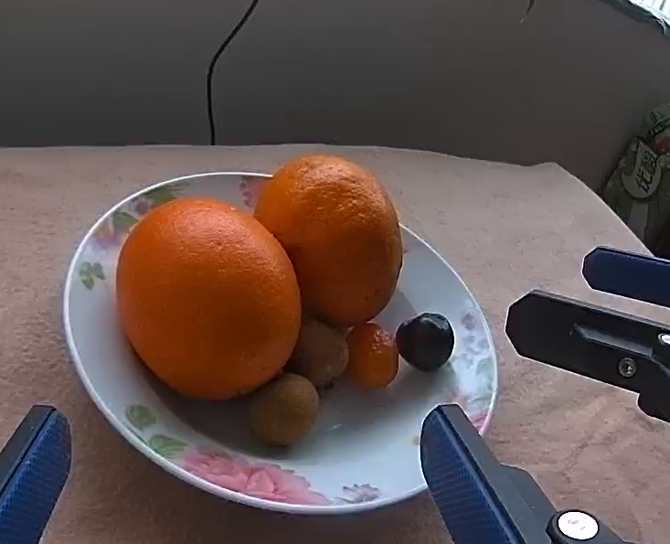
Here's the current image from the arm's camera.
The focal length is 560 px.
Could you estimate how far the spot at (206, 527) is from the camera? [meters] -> 0.171 meters
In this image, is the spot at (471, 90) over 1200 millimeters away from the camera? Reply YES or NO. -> NO
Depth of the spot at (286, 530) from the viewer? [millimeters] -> 179 millimeters
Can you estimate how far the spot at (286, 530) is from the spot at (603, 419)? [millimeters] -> 188 millimeters
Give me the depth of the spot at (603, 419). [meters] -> 0.273 meters
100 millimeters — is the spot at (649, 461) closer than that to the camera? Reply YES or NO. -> NO
